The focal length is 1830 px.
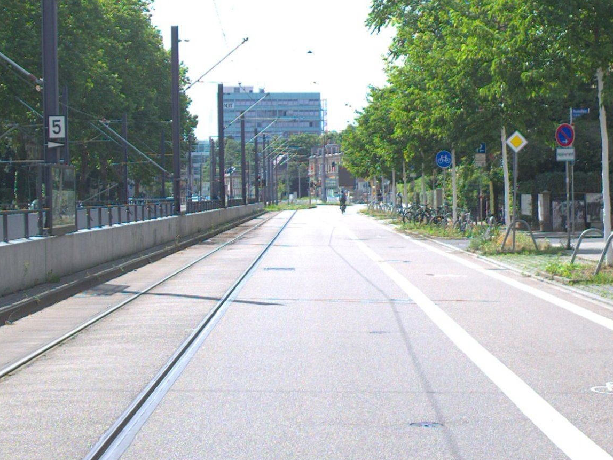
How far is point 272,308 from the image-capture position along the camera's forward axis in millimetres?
24748

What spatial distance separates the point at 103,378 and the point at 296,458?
15.4 feet

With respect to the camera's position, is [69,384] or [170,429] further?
[69,384]

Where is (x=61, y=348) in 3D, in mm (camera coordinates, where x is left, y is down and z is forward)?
(2511, 1204, 18739)

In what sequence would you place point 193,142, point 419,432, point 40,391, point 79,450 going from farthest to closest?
point 193,142, point 40,391, point 419,432, point 79,450

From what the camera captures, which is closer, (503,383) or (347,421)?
(347,421)

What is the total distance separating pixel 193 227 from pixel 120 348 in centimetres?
3979

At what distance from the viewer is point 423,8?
71258 mm

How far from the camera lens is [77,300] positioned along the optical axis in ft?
87.5

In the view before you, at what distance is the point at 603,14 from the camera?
105 ft

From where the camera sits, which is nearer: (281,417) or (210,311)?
(281,417)

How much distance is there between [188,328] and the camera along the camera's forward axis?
20.8 metres

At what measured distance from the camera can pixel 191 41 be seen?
61403mm

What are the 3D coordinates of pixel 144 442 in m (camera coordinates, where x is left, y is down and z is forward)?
(1.00, 1.30, 11.28)

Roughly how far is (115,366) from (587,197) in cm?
4551

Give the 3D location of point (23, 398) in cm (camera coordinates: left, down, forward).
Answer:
(216, 128, 1403)

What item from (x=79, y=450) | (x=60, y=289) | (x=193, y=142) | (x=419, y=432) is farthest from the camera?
(x=193, y=142)

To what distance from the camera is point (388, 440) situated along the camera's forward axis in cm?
1152

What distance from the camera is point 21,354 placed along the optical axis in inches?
705

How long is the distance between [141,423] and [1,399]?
1.77 meters

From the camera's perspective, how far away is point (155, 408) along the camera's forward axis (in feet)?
44.3

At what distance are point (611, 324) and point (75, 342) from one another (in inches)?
260

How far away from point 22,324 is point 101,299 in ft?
15.6
